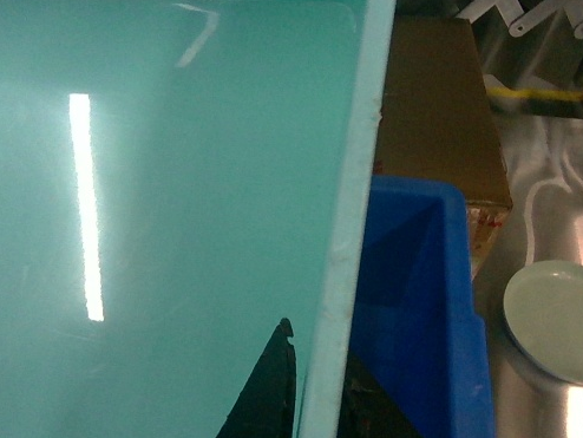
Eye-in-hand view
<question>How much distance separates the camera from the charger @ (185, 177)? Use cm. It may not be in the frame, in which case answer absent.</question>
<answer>absent</answer>
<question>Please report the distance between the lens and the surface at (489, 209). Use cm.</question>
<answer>Its depth is about 61.0 centimetres.</answer>
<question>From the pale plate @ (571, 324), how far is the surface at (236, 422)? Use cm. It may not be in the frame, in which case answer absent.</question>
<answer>Looks like 75.8 centimetres.</answer>
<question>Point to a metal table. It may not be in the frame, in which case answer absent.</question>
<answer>(552, 176)</answer>
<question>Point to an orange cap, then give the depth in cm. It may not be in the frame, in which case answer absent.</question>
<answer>absent</answer>
